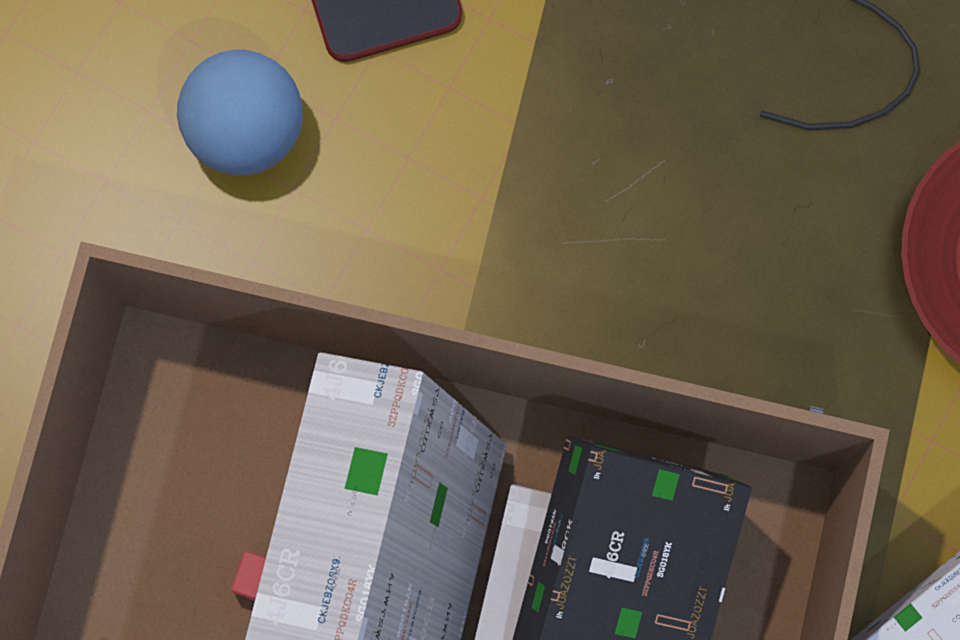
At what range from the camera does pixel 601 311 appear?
1.192 metres

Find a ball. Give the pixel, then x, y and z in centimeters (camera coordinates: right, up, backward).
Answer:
(239,112), at (-12.4, 10.7, -114.5)

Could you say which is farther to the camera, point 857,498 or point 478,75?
point 478,75

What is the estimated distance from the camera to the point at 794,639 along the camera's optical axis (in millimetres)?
1155

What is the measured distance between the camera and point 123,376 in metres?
1.180

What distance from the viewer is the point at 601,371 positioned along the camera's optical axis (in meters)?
1.063

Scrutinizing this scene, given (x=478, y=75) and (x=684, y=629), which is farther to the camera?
(x=478, y=75)

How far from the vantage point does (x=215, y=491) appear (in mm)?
1168

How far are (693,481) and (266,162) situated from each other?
0.285m

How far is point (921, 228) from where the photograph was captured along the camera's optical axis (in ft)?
3.884

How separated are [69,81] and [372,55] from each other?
16.7cm

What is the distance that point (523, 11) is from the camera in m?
1.226

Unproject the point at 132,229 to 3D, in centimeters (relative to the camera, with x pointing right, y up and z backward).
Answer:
(-18.8, 4.9, -120.0)

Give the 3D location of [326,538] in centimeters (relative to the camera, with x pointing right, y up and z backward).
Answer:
(-6.9, -9.8, -99.7)

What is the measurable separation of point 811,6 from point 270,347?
1.158ft

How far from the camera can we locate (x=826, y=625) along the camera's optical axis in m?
1.072

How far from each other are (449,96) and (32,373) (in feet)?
0.888
